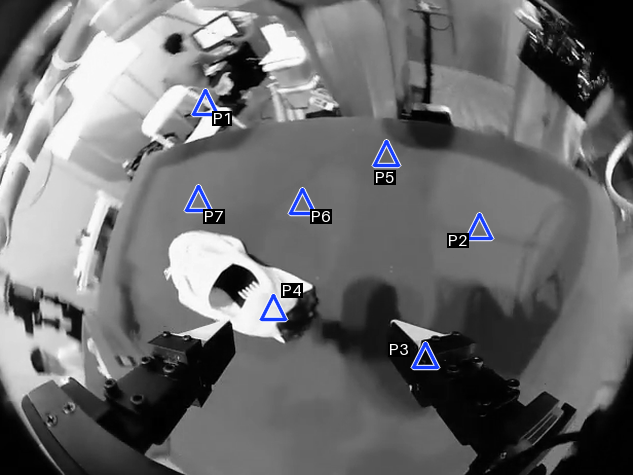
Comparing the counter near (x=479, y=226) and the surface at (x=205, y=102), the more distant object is the surface at (x=205, y=102).
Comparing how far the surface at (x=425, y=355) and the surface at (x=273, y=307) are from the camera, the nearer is the surface at (x=425, y=355).
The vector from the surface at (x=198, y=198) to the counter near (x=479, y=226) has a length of 21.7 in.
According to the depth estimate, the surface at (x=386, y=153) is 13.1 in from the camera.
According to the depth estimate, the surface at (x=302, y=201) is 13.9 in from the camera.
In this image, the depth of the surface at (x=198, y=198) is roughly 17.6 in.
